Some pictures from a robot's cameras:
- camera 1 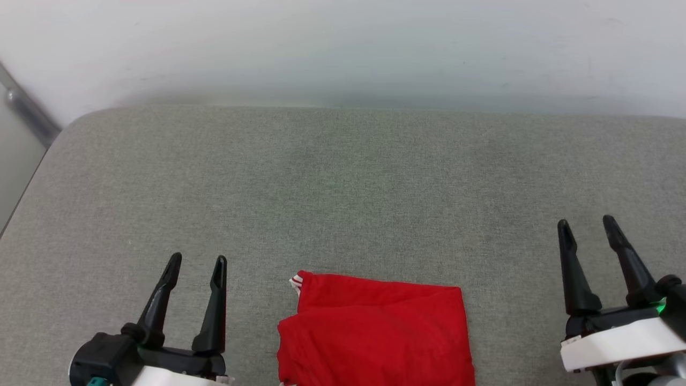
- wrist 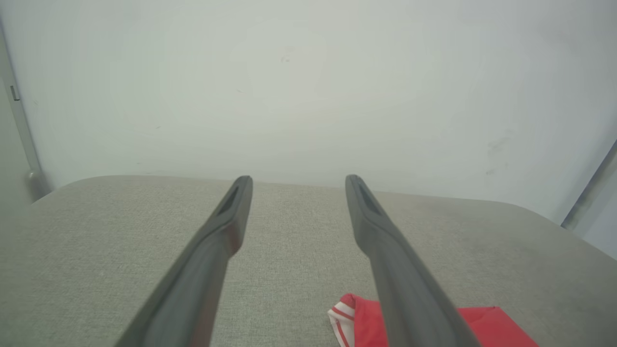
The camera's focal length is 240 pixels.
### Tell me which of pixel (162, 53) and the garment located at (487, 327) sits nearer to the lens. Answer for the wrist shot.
The garment located at (487, 327).

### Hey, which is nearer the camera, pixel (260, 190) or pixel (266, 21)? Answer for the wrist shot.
Pixel (260, 190).

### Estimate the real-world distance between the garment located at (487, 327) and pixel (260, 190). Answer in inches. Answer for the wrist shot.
15.3 inches.

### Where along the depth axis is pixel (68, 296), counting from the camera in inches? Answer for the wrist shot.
8.5 inches.

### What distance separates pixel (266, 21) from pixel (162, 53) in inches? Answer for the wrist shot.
10.2 inches.

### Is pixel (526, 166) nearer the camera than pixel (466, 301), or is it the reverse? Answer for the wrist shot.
Pixel (466, 301).

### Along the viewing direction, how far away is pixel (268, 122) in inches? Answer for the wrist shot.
25.4 inches.

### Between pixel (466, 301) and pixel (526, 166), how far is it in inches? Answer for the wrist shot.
32.1 inches.

